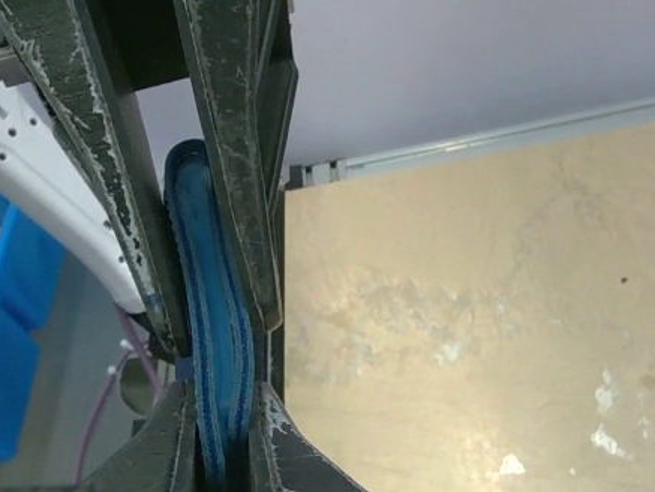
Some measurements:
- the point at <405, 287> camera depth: 637 millimeters.
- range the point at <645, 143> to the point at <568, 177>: 81 millimeters.
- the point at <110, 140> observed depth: 116 millimeters.
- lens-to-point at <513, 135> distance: 761 millimeters.
